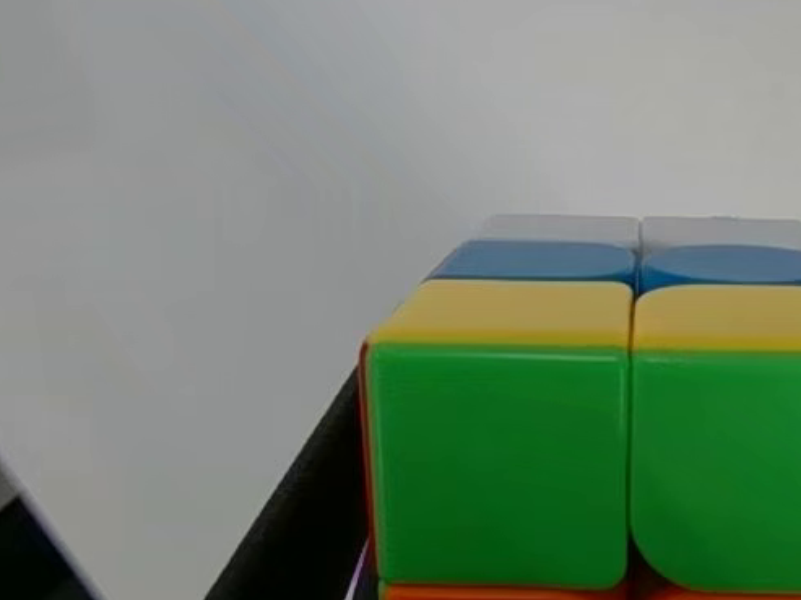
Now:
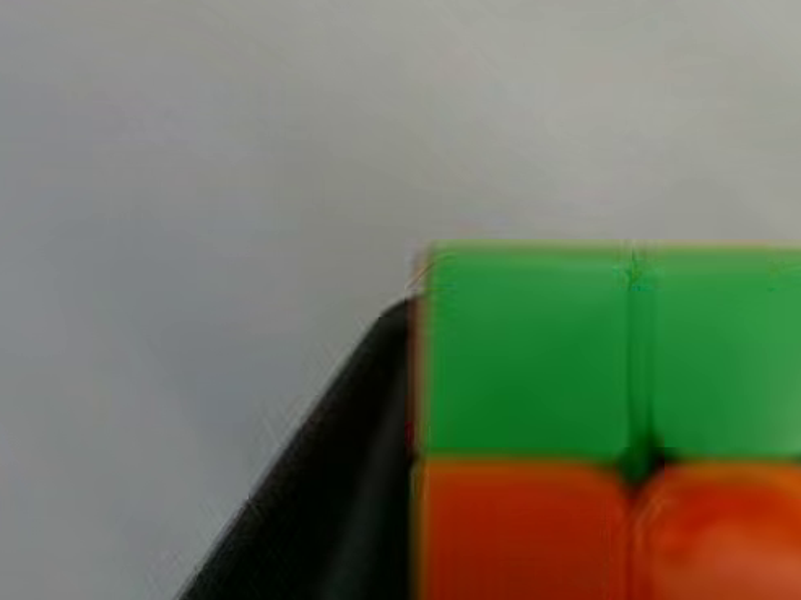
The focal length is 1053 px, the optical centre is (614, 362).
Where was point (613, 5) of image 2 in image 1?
out of view
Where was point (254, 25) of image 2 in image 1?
out of view
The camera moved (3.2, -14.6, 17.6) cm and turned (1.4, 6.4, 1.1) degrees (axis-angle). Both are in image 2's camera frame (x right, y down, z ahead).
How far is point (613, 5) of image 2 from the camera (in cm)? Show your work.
In image 1: out of view, so can't triangulate
Estimated depth ≈ 18.1 cm
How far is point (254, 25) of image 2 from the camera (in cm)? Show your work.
In image 1: out of view, so can't triangulate
Estimated depth ≈ 17.1 cm
